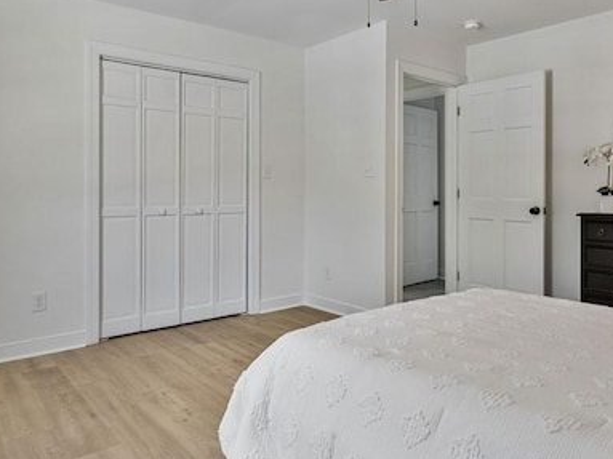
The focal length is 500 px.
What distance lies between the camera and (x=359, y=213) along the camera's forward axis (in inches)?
168

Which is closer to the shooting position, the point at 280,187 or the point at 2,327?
the point at 2,327

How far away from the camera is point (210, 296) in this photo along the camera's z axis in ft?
14.4

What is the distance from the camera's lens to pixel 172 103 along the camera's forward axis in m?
4.06

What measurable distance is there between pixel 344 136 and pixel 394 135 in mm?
526

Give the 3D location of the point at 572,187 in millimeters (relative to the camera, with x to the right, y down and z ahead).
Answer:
(2122, -333, 3877)

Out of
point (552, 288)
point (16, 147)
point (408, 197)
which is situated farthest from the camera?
point (408, 197)

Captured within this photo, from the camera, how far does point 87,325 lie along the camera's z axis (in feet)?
12.2

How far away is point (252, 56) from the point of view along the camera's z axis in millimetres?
4419

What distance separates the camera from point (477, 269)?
174 inches

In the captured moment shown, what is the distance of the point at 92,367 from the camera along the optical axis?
3.30 m

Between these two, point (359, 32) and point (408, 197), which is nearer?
point (359, 32)

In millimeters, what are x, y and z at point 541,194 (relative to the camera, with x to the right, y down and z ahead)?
(1882, -283, 3900)

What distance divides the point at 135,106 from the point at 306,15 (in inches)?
58.2

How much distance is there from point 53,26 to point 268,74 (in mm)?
1729

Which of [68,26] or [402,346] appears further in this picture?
[68,26]

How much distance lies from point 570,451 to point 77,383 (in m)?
2.74

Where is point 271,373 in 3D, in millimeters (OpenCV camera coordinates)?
(-118, 503, 1816)

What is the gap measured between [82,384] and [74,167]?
4.91 feet

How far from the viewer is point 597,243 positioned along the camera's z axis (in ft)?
11.2

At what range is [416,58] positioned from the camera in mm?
4095

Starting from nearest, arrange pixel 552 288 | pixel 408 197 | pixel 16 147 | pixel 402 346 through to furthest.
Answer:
pixel 402 346
pixel 16 147
pixel 552 288
pixel 408 197

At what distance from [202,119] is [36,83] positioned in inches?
48.0
